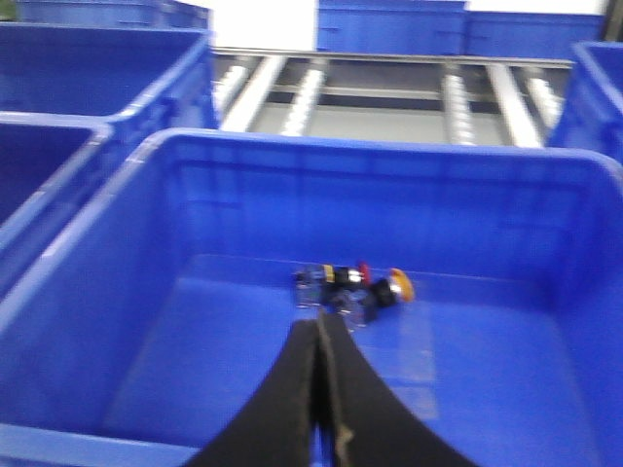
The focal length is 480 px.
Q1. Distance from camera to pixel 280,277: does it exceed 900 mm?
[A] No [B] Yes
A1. A

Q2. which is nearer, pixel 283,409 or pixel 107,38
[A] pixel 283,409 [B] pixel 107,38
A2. A

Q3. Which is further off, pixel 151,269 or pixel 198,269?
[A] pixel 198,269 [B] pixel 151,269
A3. A

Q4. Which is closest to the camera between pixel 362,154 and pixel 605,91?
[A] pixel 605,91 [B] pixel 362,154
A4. B

